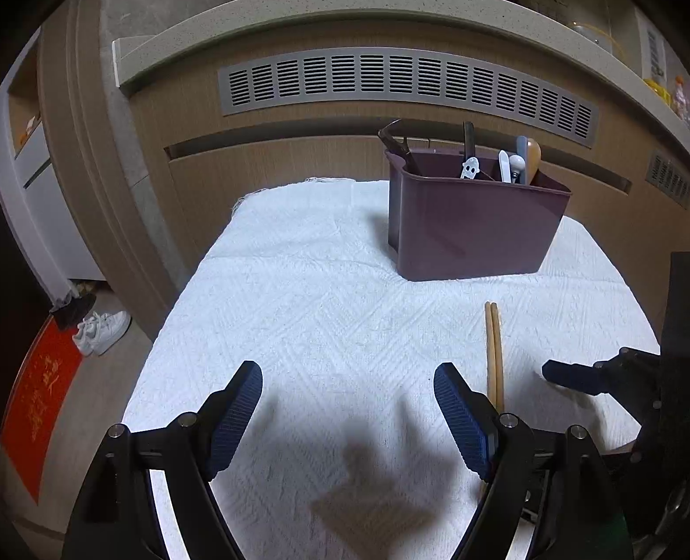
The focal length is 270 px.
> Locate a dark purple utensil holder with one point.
column 469, row 227
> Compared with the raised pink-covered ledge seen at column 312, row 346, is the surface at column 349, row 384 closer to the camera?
There isn't a raised pink-covered ledge in this view.
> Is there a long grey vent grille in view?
Yes.
